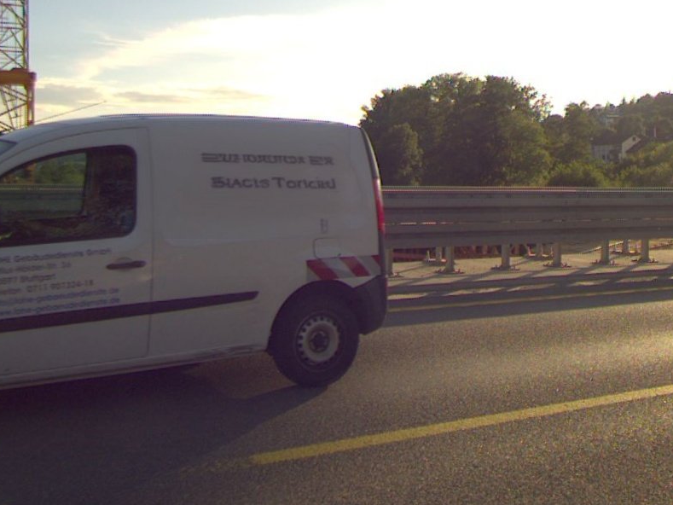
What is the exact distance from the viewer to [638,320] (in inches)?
326

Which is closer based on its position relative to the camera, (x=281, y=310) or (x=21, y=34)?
(x=281, y=310)

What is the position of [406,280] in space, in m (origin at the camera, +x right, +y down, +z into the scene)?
(0.51, 0.19, 6.16)

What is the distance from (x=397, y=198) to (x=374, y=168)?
28 centimetres

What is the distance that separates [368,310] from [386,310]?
0.49 feet

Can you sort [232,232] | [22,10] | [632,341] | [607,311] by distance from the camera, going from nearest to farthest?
[232,232], [632,341], [607,311], [22,10]

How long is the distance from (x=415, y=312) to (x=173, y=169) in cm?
199

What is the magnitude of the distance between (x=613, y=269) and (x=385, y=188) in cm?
720

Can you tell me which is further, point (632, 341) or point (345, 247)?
point (632, 341)

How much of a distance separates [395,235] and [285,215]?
0.84 metres

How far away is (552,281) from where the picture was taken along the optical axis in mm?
10825

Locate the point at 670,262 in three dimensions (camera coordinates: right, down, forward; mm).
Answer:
(5148, 152, 12801)

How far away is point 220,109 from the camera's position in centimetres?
548

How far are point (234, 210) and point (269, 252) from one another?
356 mm

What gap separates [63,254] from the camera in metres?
5.07

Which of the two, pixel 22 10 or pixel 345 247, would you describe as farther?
pixel 22 10

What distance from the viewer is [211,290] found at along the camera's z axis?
17.8 ft

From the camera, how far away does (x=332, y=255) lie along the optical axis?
581 centimetres

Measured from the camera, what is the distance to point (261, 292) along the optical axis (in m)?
5.58

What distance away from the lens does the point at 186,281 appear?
17.6 feet

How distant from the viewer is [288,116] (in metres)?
6.05

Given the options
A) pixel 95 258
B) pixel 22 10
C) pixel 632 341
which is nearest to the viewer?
pixel 95 258

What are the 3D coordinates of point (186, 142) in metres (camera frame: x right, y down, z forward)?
(-0.96, -0.67, 5.37)
